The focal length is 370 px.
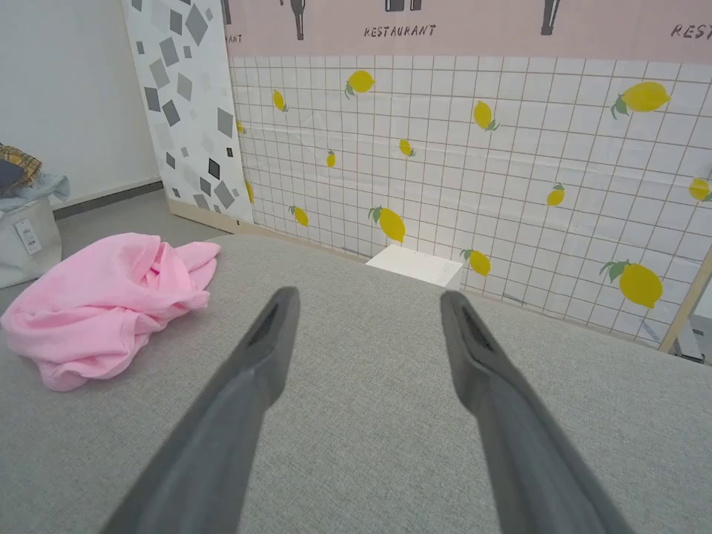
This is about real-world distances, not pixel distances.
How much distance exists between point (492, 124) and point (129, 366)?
0.779 m

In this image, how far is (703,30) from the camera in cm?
55.0

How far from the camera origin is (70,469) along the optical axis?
0.247 meters

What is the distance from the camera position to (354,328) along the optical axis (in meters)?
0.372

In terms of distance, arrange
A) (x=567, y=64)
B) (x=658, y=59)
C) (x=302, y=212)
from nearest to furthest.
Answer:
(x=658, y=59) → (x=567, y=64) → (x=302, y=212)

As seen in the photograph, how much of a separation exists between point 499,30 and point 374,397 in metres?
0.748

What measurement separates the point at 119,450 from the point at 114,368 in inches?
2.88

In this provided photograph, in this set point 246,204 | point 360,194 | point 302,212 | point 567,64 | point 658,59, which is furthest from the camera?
point 246,204

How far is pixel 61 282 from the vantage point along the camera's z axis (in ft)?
1.122

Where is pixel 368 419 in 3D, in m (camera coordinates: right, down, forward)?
(0.010, 0.114, 0.275)

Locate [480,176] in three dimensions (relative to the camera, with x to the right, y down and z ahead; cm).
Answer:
(28.8, -20.7, 84.0)

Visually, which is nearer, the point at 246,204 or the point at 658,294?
the point at 658,294

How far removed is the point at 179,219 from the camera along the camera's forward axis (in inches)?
63.96

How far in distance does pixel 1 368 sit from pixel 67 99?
169.2 cm

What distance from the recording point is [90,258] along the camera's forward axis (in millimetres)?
360

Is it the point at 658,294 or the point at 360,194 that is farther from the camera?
the point at 360,194

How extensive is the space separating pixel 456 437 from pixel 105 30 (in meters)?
2.086

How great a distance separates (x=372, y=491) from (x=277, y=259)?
35.1 cm

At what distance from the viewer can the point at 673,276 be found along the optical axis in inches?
27.76

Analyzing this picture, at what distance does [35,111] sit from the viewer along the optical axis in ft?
4.747

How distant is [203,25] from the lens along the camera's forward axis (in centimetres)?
108.7

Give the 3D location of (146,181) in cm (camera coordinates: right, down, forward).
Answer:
(-109.6, -44.9, 190.8)

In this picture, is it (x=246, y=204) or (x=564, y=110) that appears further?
(x=246, y=204)
